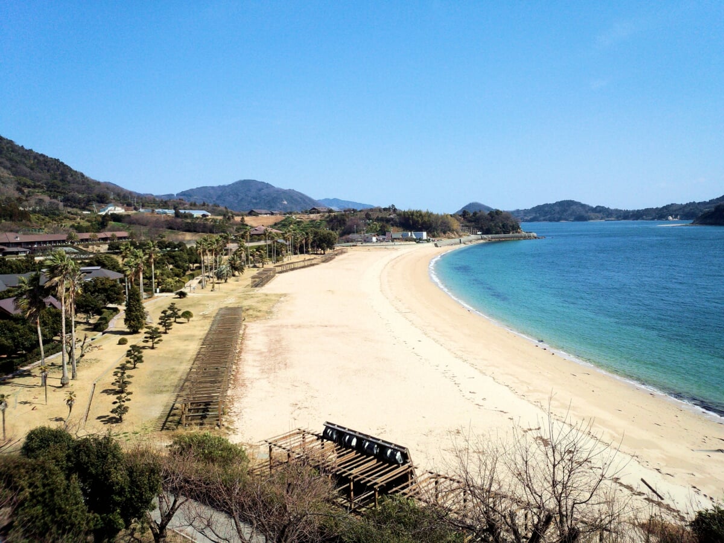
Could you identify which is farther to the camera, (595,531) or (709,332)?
(709,332)

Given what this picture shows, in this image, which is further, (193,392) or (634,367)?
(634,367)

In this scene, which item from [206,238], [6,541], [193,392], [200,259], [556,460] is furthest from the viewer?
[200,259]

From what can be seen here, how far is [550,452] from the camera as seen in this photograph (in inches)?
637

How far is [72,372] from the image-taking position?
23750 mm

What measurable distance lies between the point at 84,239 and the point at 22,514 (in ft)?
272

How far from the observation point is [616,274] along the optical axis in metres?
67.1

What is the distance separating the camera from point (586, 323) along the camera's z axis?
125 ft

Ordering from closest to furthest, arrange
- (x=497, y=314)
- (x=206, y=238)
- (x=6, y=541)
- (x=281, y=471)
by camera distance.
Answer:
(x=6, y=541) < (x=281, y=471) < (x=497, y=314) < (x=206, y=238)

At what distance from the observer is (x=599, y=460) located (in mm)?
16047

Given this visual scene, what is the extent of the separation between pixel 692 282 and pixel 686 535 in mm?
58222

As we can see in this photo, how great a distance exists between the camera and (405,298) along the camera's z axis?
4838 centimetres

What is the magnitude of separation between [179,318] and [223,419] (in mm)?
20858

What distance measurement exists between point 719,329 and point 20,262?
210ft

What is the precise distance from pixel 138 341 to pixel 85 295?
31.1 feet

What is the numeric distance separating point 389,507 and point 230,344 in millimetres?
19662

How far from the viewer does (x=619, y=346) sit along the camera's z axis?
31.0m

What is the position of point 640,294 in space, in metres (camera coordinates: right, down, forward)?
(30.93, 2.58, 50.03)

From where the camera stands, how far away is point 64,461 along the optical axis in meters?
10.0

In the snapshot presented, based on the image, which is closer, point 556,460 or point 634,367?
point 556,460

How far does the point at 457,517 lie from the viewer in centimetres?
981

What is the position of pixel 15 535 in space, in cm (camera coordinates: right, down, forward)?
(-550, 420, 716)

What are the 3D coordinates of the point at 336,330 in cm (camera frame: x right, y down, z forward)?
(-189, 445, 3403)
